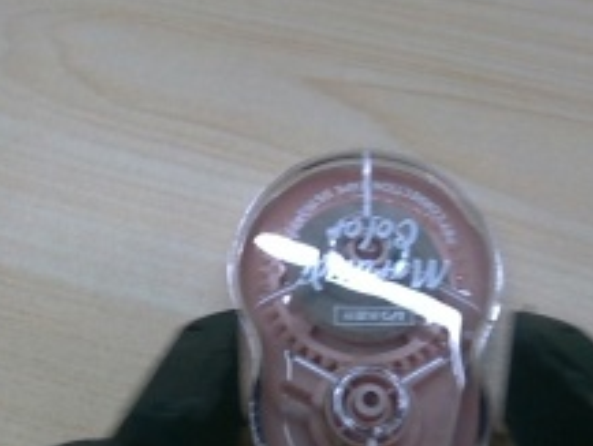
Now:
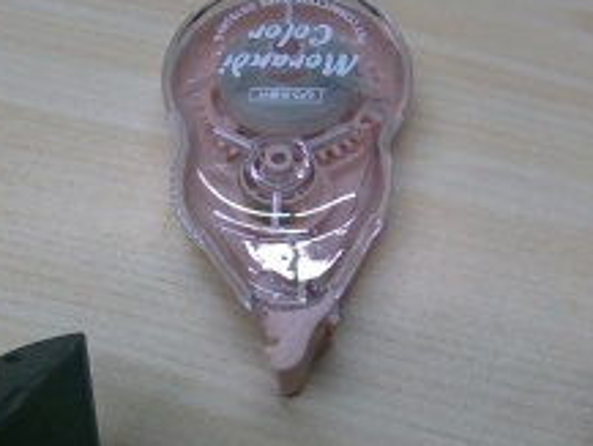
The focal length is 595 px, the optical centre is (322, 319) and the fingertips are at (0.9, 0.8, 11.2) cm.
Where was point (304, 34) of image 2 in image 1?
[388, 232]
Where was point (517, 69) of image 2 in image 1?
out of view
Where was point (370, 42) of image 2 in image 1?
[460, 243]
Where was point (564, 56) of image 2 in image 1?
out of view
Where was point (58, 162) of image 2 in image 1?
[114, 359]
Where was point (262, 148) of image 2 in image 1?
[352, 386]
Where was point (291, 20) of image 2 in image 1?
[371, 213]
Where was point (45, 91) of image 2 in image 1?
[94, 265]
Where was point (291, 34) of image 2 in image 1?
[373, 232]
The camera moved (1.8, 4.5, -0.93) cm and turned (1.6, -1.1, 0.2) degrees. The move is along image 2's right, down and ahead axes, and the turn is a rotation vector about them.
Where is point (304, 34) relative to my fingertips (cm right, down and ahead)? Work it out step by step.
Match in image 1: (388, 232)
Lens distortion: small
With the camera's turn undone = (388, 232) rotated by (-1.6, 1.1, -0.2) degrees = (399, 248)
Parallax in y = 248 - 34 = 214 px
Pixels from centre = 248 - 319 = -71 px
Depth = (focal length * move down - pixels from centre * move ahead) / parallax = (595 * 4.5 - (-71) * (-0.93)) / 214 = (2677.5 - 66.03) / 214 = 2611.47 / 214 = 12.2 cm
Right of the camera = (x - centre x) * depth / focal length = (304 - 322) * 12.2 / 595 = -0.4 cm
Down from the camera = (y - centre y) * depth / focal length = (34 - 319) * 12.2 / 595 = -5.8 cm
From the fingertips = (right, down, depth) - fingertips = (-0.4, -5.8, 12.2) - (0.9, 0.8, 11.2) = (-1.3, -6.6, 1.0) cm
Between the fingers? no
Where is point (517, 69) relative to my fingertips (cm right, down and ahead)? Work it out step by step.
Match in image 1: out of view, so can't triangulate
Depth by eye: about 14.1 cm
Right of the camera = (x - centre x) * depth / focal length = (517 - 322) * 14.1 / 595 = 4.6 cm
Down from the camera = (y - centre y) * depth / focal length = (69 - 319) * 14.1 / 595 = -5.9 cm
From the fingertips = (right, down, depth) - fingertips = (4.6, -5.9, 14.1) - (0.9, 0.8, 11.2) = (3.7, -6.7, 2.9) cm
Between the fingers? no
